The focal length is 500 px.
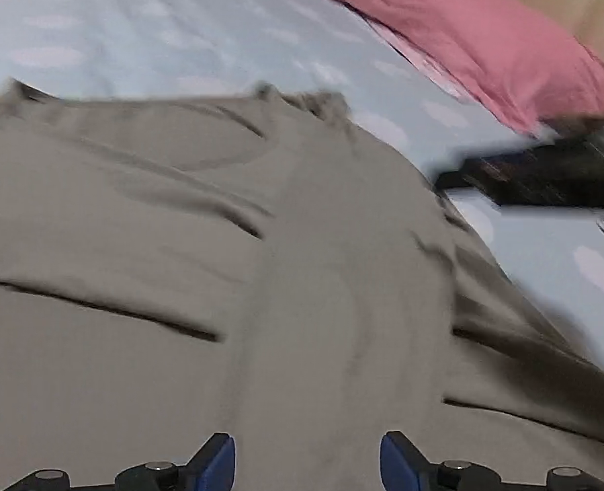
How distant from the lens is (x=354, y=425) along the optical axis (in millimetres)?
213

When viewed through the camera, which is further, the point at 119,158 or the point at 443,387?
the point at 119,158

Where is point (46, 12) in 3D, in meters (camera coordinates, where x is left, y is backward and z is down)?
(0.339, -0.558, -0.326)

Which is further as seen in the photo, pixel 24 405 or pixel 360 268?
pixel 360 268

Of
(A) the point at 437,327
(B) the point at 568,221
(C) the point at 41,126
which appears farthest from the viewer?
(B) the point at 568,221

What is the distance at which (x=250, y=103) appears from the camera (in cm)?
45.7

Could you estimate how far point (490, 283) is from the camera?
338mm

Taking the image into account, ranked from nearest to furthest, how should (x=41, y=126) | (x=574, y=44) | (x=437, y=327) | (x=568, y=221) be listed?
(x=437, y=327) < (x=41, y=126) < (x=568, y=221) < (x=574, y=44)

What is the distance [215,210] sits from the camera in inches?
12.22

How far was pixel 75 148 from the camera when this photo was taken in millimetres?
315

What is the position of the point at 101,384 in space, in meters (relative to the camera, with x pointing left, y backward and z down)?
(0.084, -0.190, 0.055)

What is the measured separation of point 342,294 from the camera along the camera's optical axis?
279mm

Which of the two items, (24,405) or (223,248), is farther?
(223,248)

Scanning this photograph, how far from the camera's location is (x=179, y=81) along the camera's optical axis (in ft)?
1.534

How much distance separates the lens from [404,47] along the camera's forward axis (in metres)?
0.882

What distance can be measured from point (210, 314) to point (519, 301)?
0.715ft

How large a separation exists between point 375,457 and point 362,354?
58 millimetres

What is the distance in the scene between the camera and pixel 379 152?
449 millimetres

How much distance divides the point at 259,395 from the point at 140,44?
46.4cm

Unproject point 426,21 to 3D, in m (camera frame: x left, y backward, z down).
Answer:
(-0.231, -0.874, -0.438)

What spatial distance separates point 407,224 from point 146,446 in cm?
24.4

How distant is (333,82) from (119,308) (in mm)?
454

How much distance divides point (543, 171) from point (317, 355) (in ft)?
0.484
